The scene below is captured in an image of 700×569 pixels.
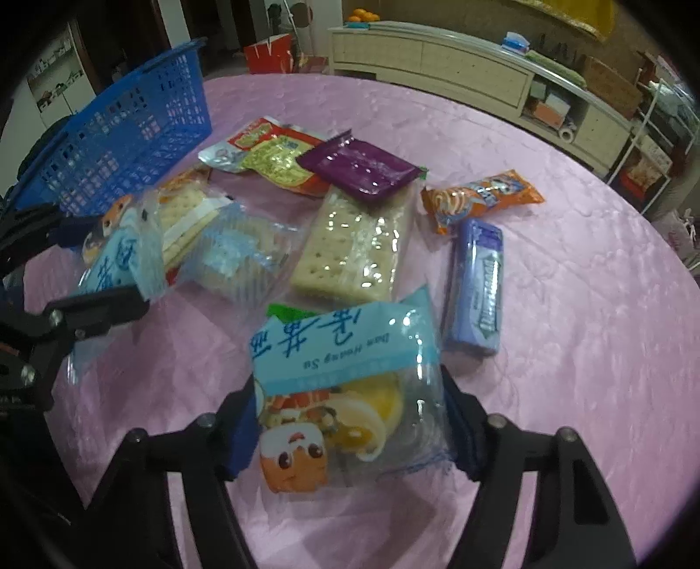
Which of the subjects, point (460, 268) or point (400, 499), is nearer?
point (400, 499)

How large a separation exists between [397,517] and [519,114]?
1.546 meters

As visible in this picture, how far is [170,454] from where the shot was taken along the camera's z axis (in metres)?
0.057

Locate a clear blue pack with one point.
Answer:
(236, 258)

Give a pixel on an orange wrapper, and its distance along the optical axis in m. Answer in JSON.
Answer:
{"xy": [481, 195], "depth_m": 0.154}

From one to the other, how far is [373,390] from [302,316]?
0.204ft

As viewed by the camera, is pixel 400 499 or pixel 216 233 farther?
pixel 216 233

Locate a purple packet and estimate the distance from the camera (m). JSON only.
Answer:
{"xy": [359, 169], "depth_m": 0.162}

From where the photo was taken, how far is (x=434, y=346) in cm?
9.3

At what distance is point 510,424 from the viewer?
0.068 m

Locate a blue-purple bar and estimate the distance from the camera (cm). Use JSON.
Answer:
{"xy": [479, 289], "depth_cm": 12.6}

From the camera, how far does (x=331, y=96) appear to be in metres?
0.269

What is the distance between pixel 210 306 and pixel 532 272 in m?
0.210

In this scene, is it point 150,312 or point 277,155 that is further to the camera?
point 277,155

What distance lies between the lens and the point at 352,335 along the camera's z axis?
0.097m

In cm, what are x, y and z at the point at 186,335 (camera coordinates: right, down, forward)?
(-10.1, 2.3, 14.1)

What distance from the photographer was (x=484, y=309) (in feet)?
0.399

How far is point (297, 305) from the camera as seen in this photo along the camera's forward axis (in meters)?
0.140

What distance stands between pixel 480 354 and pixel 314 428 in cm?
9.3

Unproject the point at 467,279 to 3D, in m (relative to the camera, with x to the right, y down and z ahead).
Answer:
(0.060, -0.010, 0.131)

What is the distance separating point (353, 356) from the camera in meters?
0.093

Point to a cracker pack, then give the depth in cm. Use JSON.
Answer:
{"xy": [357, 245], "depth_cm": 14.6}
